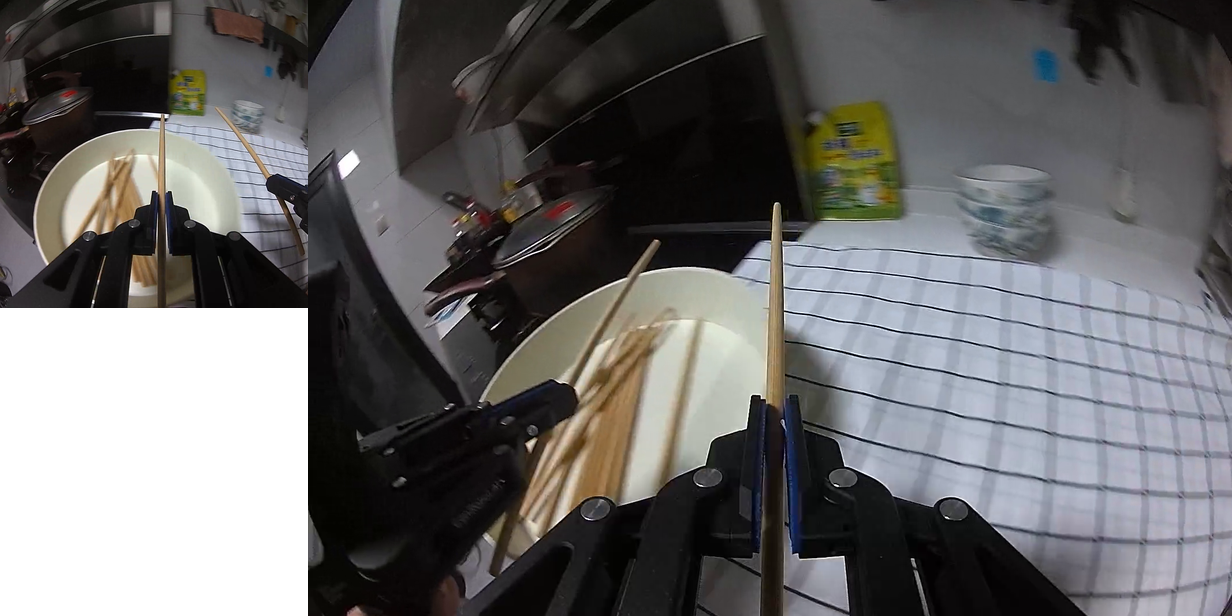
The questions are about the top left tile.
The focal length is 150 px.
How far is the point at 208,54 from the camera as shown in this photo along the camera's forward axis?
0.398 metres

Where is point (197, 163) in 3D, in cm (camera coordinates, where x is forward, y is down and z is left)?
(25.1, 1.7, -7.8)

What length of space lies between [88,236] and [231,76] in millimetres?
582

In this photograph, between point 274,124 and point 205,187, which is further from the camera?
point 274,124

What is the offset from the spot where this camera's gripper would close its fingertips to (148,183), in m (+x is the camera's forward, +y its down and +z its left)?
(0.123, 0.013, 0.016)

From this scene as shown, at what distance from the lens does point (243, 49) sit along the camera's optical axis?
338 mm

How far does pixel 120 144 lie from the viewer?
0.290 meters

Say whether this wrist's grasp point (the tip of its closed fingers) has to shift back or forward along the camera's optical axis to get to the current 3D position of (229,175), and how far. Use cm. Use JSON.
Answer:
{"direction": "forward", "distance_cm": 5.6}

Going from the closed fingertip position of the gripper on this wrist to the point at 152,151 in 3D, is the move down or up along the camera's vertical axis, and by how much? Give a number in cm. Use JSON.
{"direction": "up", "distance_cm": 4.4}

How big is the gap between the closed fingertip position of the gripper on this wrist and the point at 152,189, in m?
0.116

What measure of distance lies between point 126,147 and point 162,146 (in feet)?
0.482

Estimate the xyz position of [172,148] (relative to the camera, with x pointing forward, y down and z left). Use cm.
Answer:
(28.1, -1.1, -3.5)

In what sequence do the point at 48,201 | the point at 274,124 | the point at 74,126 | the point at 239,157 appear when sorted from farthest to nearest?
the point at 274,124 → the point at 239,157 → the point at 74,126 → the point at 48,201

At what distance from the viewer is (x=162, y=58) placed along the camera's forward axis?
0.384 meters

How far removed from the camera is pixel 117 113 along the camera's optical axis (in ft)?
1.793

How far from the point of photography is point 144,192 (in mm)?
238

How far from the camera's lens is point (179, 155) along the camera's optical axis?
10.90 inches

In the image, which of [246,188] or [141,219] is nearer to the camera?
[141,219]

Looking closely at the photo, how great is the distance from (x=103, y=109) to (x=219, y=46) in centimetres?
51.2

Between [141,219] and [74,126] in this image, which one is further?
[74,126]

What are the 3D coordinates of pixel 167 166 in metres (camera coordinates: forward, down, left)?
(0.281, 0.025, -0.026)

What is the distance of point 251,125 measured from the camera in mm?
380

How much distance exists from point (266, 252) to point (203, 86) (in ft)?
1.727

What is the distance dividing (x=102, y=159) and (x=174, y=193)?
0.158 m

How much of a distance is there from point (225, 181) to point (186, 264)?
13.0 centimetres

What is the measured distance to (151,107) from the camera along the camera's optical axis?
1.665ft

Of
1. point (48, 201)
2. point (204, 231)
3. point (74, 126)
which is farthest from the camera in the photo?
point (74, 126)
